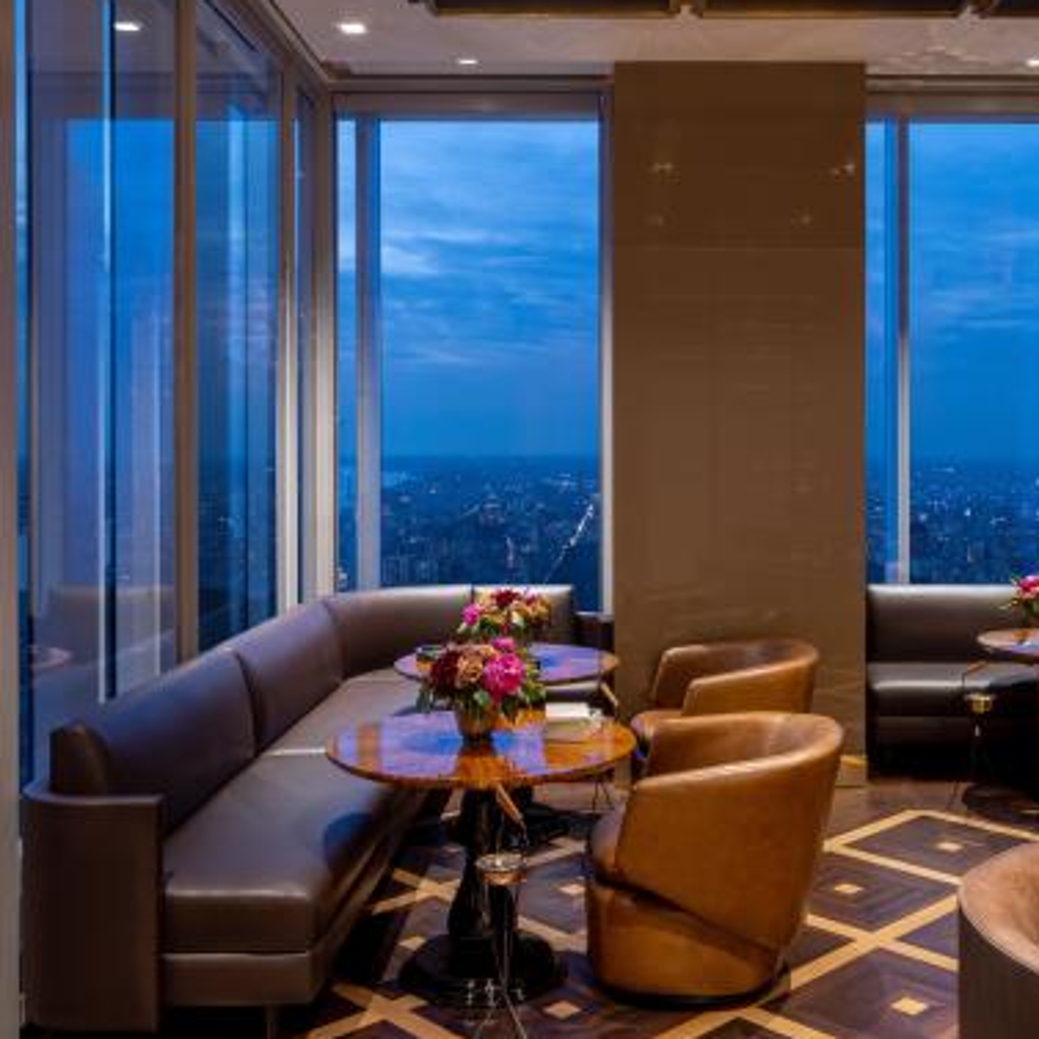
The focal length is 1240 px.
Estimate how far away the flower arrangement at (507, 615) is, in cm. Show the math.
Endpoints: (461, 611), (549, 615)
Real size ≈ 32.3 cm
Size in the image = √((549 - 461)² + (615 - 611)²) = 88 px
Depth = focal length × real size / size in the image = 1240 × 32.3 / 88 = 455.1 cm
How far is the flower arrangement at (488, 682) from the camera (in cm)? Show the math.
Endpoints: (422, 688), (542, 688)
Real size ≈ 33.6 cm
Size in the image = 542 - 422 = 120 px
Depth = focal length × real size / size in the image = 1240 × 33.6 / 120 = 347.2 cm
